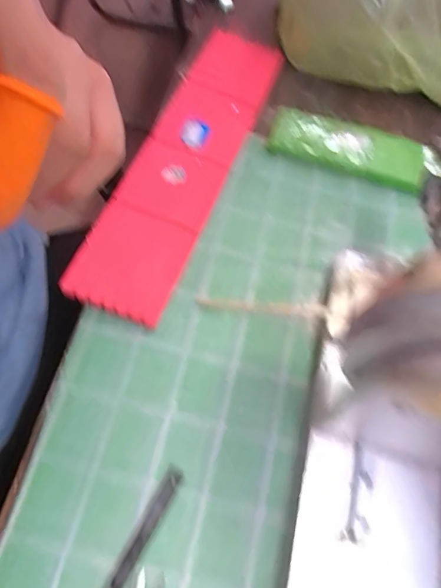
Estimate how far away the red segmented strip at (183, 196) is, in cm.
40.2
